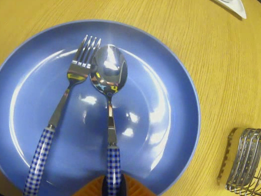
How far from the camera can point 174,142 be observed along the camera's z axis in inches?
5.95

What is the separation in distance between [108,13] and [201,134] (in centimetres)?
20.3

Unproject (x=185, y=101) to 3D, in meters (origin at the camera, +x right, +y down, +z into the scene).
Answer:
(0.054, 0.003, 0.153)

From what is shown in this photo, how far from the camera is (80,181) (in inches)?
5.21

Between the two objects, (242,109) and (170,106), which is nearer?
(170,106)

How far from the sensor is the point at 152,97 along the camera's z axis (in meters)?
0.16

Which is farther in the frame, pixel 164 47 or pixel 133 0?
pixel 133 0

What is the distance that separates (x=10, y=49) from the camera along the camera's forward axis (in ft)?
0.49

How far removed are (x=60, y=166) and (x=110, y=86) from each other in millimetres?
101

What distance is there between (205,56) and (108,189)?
0.21 metres

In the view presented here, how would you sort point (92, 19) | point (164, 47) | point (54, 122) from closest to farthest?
point (54, 122) < point (164, 47) < point (92, 19)

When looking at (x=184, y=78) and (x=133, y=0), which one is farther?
(x=133, y=0)

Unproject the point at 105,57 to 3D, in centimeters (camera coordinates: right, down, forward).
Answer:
(-2.3, -4.4, 14.9)

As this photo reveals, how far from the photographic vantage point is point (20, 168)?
0.12 m

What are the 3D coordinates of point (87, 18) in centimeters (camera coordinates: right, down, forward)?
(-4.9, -11.4, 17.1)

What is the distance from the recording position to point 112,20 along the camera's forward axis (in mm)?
176

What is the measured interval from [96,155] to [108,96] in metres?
0.07

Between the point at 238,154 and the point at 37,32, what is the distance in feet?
0.97

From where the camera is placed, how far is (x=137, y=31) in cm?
14.2

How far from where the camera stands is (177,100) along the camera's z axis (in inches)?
6.23

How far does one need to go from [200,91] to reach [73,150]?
159 mm

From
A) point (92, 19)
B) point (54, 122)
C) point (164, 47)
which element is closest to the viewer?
point (54, 122)

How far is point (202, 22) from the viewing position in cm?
20.5
